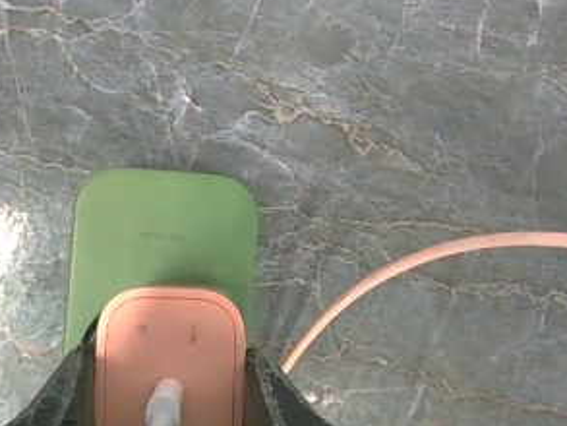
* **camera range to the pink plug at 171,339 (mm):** 136
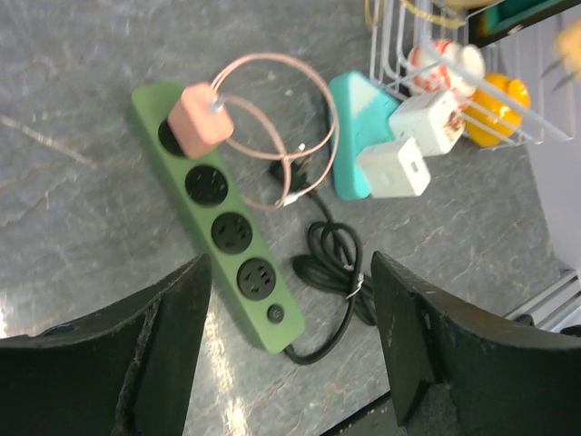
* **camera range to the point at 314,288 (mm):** 352
